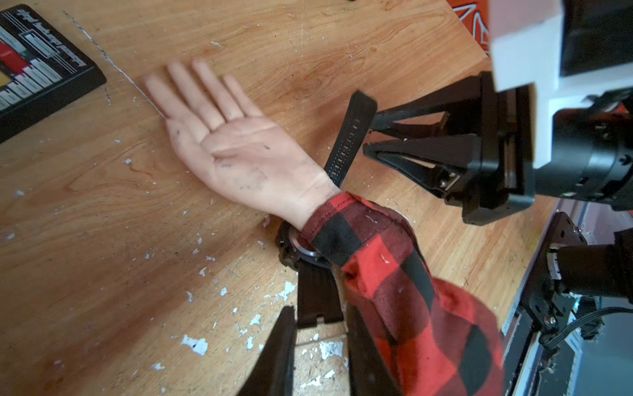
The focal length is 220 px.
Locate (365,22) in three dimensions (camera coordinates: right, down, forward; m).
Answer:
(0.070, -0.243, 0.341)

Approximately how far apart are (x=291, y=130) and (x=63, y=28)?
21.3 centimetres

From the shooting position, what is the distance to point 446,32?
1.362ft

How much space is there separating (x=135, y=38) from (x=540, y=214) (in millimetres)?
589

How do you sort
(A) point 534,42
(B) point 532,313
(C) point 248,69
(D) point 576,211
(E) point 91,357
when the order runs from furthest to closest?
1. (D) point 576,211
2. (B) point 532,313
3. (C) point 248,69
4. (E) point 91,357
5. (A) point 534,42

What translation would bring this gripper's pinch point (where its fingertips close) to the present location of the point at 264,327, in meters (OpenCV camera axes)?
(-0.047, 0.056, 0.091)

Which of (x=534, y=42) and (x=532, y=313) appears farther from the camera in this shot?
(x=532, y=313)

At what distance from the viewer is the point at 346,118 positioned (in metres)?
0.199

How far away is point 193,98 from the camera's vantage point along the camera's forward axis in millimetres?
198

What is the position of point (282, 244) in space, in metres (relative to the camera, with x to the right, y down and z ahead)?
(-0.033, 0.043, 0.195)

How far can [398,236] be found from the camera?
16.2 cm

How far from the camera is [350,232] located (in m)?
0.160

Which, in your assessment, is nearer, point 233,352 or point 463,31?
point 233,352

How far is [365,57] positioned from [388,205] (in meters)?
0.204

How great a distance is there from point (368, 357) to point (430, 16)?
526 millimetres

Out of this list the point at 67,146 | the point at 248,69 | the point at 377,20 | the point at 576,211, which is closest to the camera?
the point at 67,146

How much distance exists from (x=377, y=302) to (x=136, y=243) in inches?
7.31

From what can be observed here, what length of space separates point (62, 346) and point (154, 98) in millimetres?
183

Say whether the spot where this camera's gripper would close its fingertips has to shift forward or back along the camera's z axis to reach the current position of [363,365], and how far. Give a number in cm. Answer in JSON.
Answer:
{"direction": "back", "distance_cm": 3.2}

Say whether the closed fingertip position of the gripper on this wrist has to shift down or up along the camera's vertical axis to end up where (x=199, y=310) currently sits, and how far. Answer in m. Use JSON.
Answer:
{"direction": "down", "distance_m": 0.037}

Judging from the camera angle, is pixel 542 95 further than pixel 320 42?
No

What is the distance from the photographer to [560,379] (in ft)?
0.925

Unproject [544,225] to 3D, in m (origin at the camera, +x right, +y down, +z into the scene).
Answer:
(0.364, 0.052, 0.359)

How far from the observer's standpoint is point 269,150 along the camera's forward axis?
18.5cm

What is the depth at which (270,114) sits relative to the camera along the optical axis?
0.242 m

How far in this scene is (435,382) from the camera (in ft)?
0.454

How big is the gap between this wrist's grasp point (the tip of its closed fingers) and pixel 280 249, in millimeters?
110
